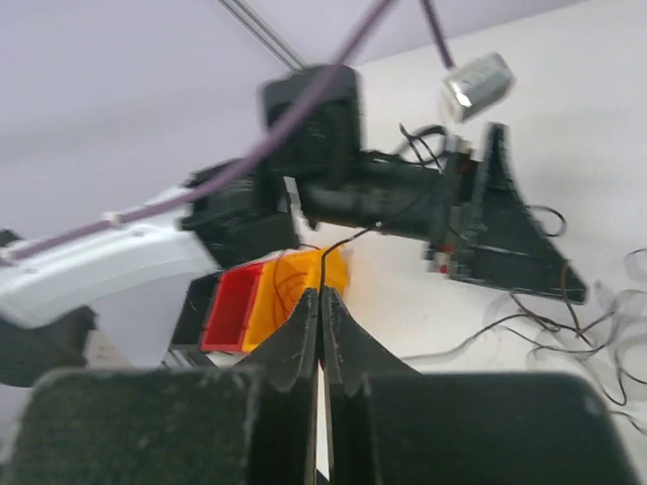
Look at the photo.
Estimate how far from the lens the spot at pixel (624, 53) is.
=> 457 millimeters
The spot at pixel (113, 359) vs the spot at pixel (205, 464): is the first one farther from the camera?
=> Yep
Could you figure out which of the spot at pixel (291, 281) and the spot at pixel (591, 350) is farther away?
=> The spot at pixel (291, 281)
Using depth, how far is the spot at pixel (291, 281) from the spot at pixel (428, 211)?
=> 387 millimeters
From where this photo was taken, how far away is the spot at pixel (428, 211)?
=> 278 millimeters
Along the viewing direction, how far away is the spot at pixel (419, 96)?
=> 683 millimeters
